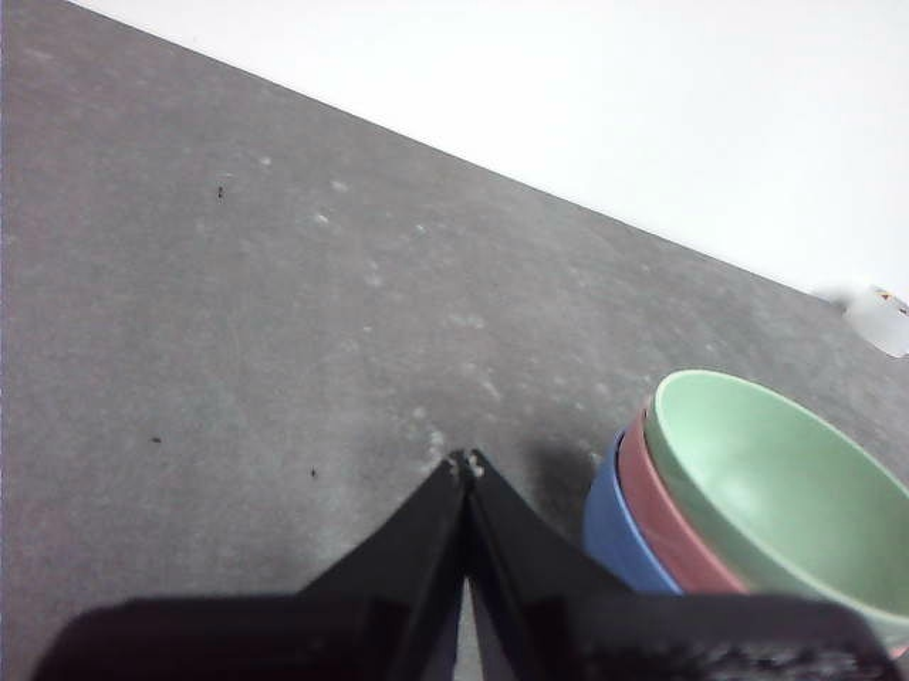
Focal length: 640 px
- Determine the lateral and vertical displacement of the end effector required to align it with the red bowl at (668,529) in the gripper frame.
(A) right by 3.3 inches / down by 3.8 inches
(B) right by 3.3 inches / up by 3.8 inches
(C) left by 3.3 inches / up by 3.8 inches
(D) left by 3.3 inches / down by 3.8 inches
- A
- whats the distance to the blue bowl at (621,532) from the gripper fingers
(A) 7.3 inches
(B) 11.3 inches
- A
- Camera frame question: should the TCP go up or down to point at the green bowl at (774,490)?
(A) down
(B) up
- A
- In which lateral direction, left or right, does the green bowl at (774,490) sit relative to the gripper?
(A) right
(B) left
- A
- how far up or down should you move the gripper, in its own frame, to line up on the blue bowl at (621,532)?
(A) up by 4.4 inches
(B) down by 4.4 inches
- B
